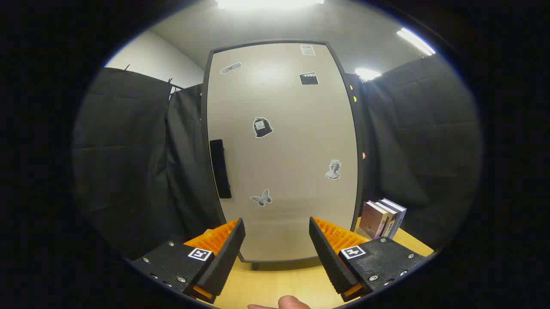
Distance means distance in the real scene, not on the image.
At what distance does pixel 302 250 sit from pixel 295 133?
37.7 centimetres

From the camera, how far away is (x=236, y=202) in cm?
31.2

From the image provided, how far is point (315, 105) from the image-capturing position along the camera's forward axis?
0.29 meters

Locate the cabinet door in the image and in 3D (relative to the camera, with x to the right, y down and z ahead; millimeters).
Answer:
[281,150], at (6, -24, 300)

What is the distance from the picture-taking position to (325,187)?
0.31 m

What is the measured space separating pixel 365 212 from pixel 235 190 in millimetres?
521

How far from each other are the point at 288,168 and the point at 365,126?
99.8cm

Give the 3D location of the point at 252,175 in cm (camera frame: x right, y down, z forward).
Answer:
(-5.8, 4.0, 30.5)

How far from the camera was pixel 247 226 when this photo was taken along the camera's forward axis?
1.051ft

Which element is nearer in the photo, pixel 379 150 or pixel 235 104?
pixel 235 104

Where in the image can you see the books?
(382,218)

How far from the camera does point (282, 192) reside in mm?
309

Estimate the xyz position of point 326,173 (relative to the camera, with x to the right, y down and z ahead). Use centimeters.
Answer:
(10.7, 3.4, 30.4)

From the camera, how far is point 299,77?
28.0 cm

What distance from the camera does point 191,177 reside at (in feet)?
2.86

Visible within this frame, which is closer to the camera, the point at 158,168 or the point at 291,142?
the point at 291,142

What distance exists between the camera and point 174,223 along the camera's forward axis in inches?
29.00

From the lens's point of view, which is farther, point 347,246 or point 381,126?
point 381,126

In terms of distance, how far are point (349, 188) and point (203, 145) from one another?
0.37 m
